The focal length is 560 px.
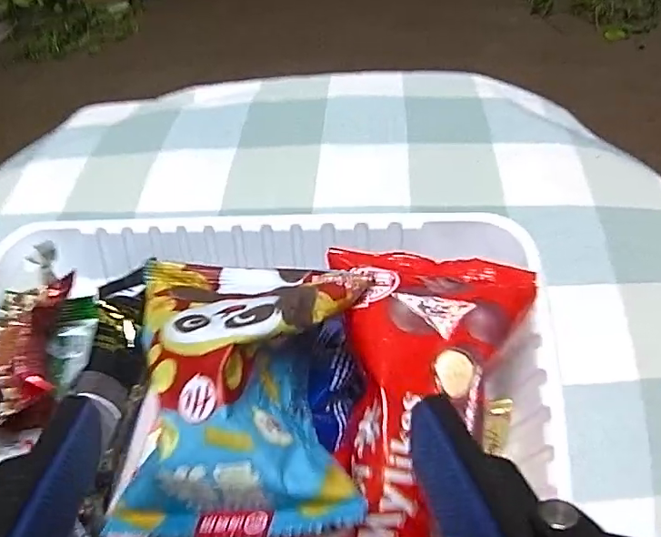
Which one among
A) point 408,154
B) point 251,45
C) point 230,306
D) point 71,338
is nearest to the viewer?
point 230,306

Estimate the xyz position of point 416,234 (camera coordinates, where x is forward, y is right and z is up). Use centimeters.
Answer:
(25.5, 4.0, 1.6)

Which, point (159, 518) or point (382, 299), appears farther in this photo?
point (382, 299)

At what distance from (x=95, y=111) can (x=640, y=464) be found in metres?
0.45

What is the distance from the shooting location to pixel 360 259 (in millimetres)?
197

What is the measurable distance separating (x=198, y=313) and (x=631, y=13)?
167.6 cm

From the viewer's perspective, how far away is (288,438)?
0.14 m

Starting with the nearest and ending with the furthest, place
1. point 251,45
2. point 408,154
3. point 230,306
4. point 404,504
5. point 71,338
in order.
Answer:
1. point 404,504
2. point 230,306
3. point 71,338
4. point 408,154
5. point 251,45

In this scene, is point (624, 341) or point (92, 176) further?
point (92, 176)

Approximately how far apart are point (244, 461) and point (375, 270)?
0.261 feet

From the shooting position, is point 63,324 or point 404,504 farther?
point 63,324

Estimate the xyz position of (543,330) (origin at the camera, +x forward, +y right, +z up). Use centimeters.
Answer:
(20.9, 8.5, -2.4)

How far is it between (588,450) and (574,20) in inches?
59.03

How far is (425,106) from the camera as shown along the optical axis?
0.36 m

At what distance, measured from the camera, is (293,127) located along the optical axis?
13.92 inches

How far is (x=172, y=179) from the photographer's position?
0.33 m

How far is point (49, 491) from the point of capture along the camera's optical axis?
0.250 ft

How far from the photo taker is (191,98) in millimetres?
401

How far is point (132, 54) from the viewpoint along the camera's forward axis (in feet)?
4.78

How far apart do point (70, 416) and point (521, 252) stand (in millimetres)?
198

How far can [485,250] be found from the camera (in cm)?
24.9

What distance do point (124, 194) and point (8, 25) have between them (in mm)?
1946

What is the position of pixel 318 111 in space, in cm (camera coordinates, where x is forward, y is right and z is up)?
(36.4, -0.6, 10.5)
